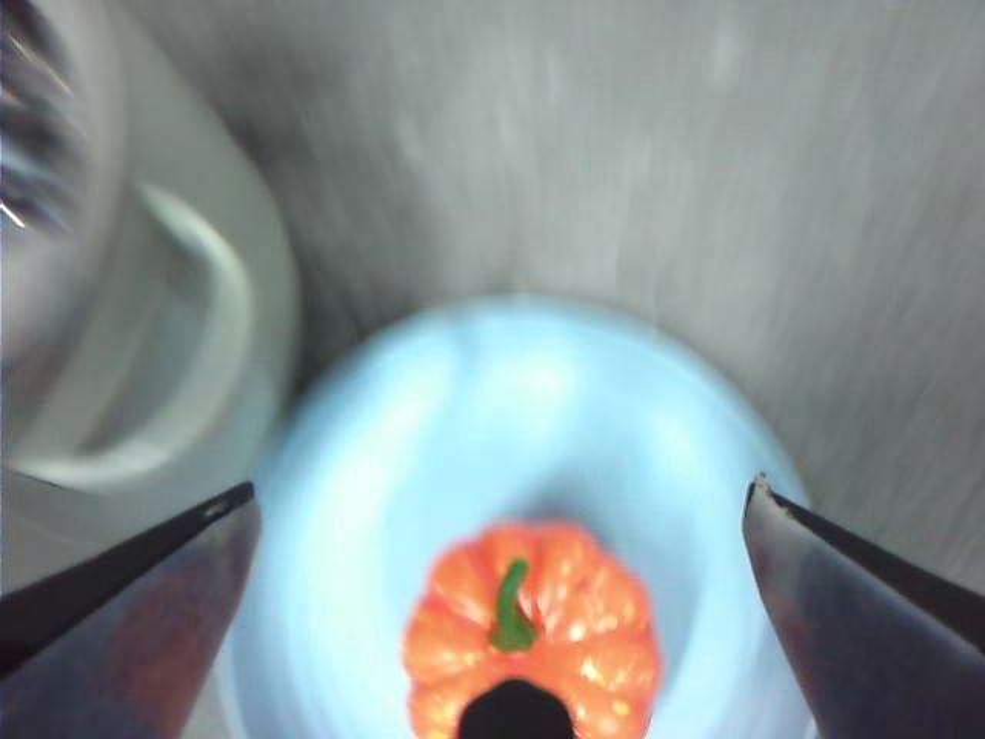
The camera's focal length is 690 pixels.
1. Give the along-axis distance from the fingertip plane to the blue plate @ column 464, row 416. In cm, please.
~13.3 centimetres.
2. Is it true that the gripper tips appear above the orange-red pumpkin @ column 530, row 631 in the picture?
Yes.
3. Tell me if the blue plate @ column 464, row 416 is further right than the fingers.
No.
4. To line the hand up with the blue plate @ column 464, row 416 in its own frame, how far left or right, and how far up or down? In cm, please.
Left 1.6 centimetres and down 4.5 centimetres.
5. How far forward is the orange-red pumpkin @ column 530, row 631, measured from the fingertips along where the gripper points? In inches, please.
~1.6 inches.
